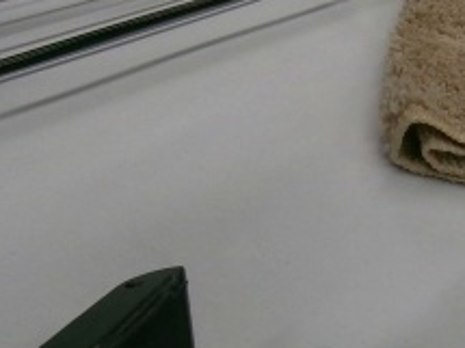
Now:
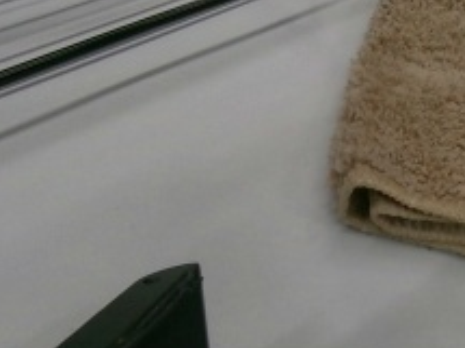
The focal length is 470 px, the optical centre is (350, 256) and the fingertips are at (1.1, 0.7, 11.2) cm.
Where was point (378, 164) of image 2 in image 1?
[430, 105]
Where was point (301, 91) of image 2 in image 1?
[344, 62]
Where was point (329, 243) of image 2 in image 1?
[381, 183]
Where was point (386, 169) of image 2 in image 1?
[436, 110]
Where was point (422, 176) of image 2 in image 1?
out of view
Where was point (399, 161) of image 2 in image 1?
[444, 107]
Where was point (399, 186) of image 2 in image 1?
[448, 124]
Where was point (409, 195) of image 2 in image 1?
[458, 132]
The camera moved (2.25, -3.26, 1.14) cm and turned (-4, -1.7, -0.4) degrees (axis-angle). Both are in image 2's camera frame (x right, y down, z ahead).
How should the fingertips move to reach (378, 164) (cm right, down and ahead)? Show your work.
In image 1: (430, 105)
Lens distortion: small
With the camera's turn undone = (430, 105) rotated by (4, 1.7, 0.4) degrees = (448, 68)
Disparity in y = 68 - 164 = -96 px
Pixels from centre = 68 - 256 = -188 px
Depth = (focal length * move down - pixels from centre * move ahead) / disparity = (470 * (-3.26) - (-188) * 1.14) / (-96) = (-1532.2 - (-214.32)) / (-96) = -1317.88 / (-96) = 13.7 cm
Right of the camera = (x - centre x) * depth / focal length = (378 - 350) * 13.7 / 470 = 0.8 cm
Down from the camera = (y - centre y) * depth / focal length = (164 - 256) * 13.7 / 470 = -2.7 cm
From the fingertips = (right, down, depth) - fingertips = (0.8, -2.7, 13.7) - (1.1, 0.7, 11.2) = (-0.3, -3.4, 2.5) cm
Between the fingers? no
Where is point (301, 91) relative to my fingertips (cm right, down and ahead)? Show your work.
In image 1: (344, 62)
Lens distortion: small
With the camera's turn undone = (344, 62) rotated by (4, 1.7, 0.4) degrees = (359, 22)
Disparity in y = 22 - 91 = -69 px
Pixels from centre = 22 - 256 = -234 px
Depth = (focal length * move down - pixels from centre * move ahead) / disparity = (470 * (-3.26) - (-234) * 1.14) / (-69) = (-1532.2 - (-266.76)) / (-69) = -1265.44 / (-69) = 18.3 cm
Right of the camera = (x - centre x) * depth / focal length = (301 - 350) * 18.3 / 470 = -1.9 cm
Down from the camera = (y - centre y) * depth / focal length = (91 - 256) * 18.3 / 470 = -6.4 cm
From the fingertips = (right, down, depth) - fingertips = (-1.9, -6.4, 18.3) - (1.1, 0.7, 11.2) = (-3.0, -7.1, 7.1) cm
Between the fingers? no
